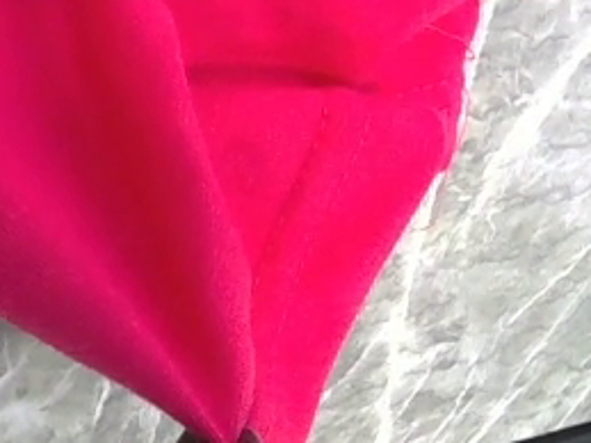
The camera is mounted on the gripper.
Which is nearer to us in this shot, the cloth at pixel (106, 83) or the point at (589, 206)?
cloth at pixel (106, 83)
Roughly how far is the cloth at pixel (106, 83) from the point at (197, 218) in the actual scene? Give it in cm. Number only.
2.4
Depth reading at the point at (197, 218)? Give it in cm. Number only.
13.9
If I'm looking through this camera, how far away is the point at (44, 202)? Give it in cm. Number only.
13.3
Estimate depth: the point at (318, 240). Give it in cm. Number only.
17.2
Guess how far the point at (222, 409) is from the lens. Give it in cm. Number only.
14.0
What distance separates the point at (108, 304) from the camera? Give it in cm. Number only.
13.7
